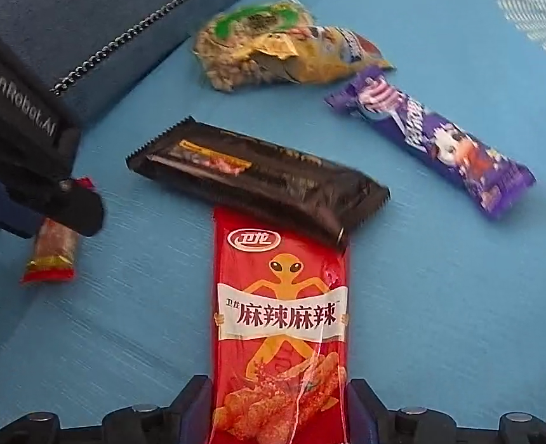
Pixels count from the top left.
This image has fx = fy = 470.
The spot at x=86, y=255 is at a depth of 9 in.
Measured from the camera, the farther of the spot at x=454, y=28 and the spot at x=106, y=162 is the spot at x=454, y=28.
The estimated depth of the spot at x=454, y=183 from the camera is 9 in.
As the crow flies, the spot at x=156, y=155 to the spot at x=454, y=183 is 6 in.
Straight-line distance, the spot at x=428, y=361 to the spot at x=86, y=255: 7 in.
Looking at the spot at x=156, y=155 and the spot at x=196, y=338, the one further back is the spot at x=156, y=155.
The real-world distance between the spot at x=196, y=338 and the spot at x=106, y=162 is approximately 5 in.
